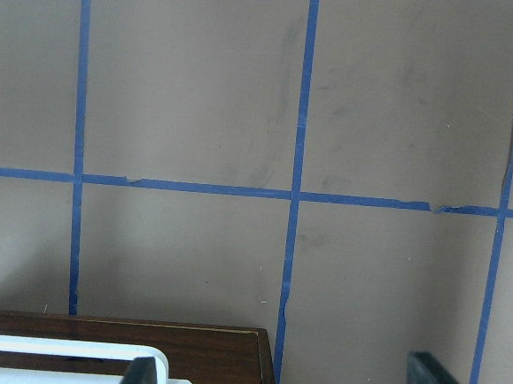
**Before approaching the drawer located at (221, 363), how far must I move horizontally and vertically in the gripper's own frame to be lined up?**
3.9 cm to the left / 10.7 cm down

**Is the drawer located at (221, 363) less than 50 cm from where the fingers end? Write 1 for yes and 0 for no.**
1

